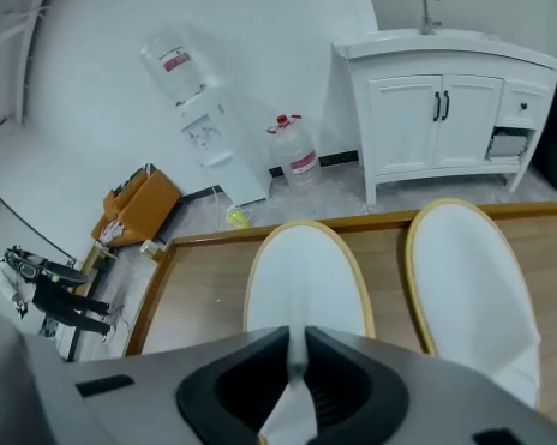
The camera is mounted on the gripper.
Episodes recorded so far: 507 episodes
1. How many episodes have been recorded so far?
So far, 507 episodes have been recorded.
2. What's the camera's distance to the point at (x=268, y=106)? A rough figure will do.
~1.12m
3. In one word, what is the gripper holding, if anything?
Unclear
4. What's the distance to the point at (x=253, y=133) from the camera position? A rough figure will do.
~1.31m
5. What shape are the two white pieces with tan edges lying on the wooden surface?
Long, rounded ovals
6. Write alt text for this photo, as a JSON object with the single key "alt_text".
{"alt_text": "Wide-angle view past a dark gripper of a wooden surface, with a water dispenser and a white sink cabinet behind it."}
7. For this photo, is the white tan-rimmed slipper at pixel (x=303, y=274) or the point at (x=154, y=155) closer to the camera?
the white tan-rimmed slipper at pixel (x=303, y=274)
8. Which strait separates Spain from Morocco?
The Strait of Gibraltar separates Spain from Morocco.
